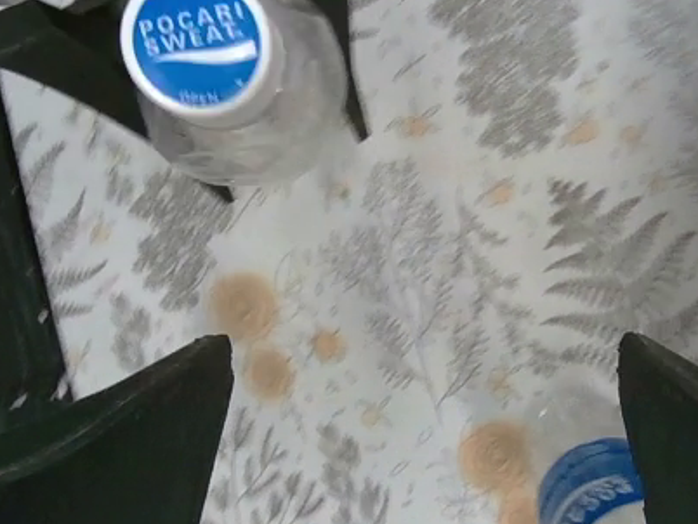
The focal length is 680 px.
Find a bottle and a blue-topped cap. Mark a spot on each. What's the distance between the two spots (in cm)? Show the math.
Bottle: pixel (233, 63), depth ≈ 13.3 cm
Blue-topped cap: pixel (195, 30), depth ≈ 13.1 cm
Difference across the image ≈ 0.9 cm
Depth difference = 13.3 − 13.1 = 0.2 cm
Distance = √(difference across the image² + depth difference²) = √(0.9² + 0.2²) = 0.9 cm
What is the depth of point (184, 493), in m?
0.121
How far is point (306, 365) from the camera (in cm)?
39.6
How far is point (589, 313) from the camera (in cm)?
39.5
